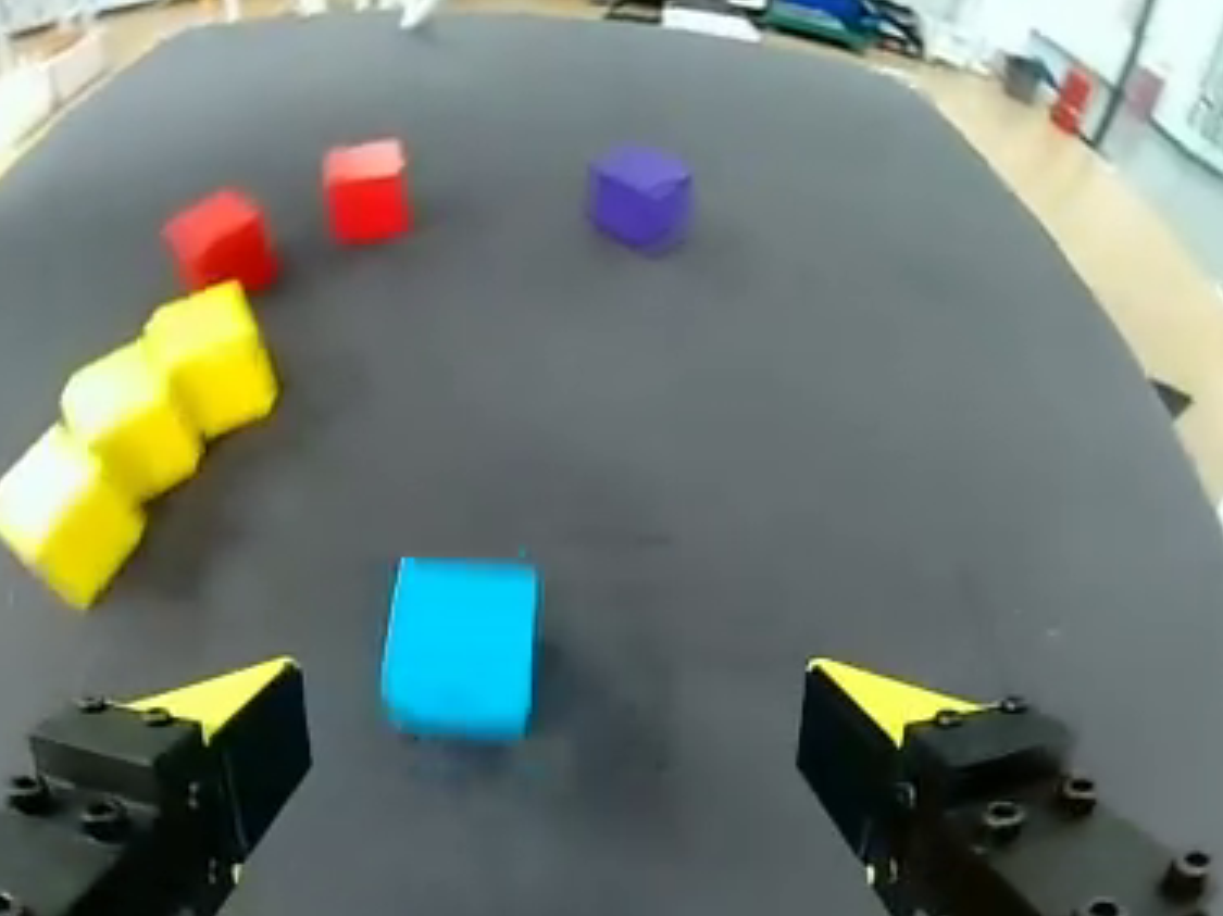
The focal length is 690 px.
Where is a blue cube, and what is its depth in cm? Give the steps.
Location: (461, 647)
Edges: (386, 646), (533, 651)
Apparent size = √((533 - 386)² + (651 - 646)²) = 147 px
Physical size ≈ 3.0 cm
Distance from the camera = focal length · physical size / apparent size = 690 · 3.0 / 147 = 14.1 cm
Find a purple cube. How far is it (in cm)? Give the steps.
Location: (640, 206)
Edges: (591, 198), (689, 198)
Apparent size = 689 - 591 = 98 px
Physical size ≈ 4.1 cm
Distance from the camera = focal length · physical size / apparent size = 690 · 4.1 / 98 = 28.9 cm
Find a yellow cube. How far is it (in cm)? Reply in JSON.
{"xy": [53, 503], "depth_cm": 13.9}
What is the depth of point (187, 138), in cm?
32.7
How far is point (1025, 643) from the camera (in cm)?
17.5
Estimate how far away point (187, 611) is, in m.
0.159
